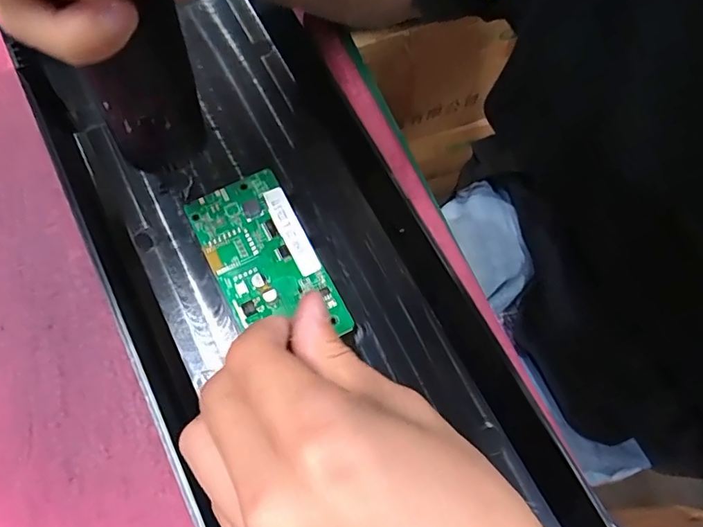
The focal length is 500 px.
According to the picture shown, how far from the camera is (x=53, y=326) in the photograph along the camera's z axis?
24.3cm

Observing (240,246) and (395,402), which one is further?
(240,246)

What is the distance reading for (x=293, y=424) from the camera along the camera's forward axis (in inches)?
5.08

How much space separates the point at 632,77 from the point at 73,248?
321mm

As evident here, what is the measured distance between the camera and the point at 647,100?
290 millimetres

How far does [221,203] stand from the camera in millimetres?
252

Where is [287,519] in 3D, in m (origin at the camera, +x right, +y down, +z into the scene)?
(-0.016, 0.064, 0.126)

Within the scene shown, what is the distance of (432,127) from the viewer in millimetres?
873

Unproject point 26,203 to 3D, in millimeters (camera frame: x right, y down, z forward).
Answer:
(-169, -31, 262)

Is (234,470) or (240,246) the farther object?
(240,246)

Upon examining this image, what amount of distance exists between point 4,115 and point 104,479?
0.201 metres

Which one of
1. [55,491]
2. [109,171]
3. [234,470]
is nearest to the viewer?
[234,470]

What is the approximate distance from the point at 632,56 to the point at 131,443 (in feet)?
1.085

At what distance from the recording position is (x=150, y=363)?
239 millimetres

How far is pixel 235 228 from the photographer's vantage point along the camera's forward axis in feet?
0.813

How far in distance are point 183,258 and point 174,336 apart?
3.8cm

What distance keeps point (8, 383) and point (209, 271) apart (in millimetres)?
105

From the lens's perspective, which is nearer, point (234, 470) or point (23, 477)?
point (234, 470)

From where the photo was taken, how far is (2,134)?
274 mm

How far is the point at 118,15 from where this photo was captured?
134 millimetres

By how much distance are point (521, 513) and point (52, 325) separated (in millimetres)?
222

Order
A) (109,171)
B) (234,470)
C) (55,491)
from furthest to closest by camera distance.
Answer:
(109,171)
(55,491)
(234,470)

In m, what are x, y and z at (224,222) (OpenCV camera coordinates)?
(-0.063, -0.020, 0.249)
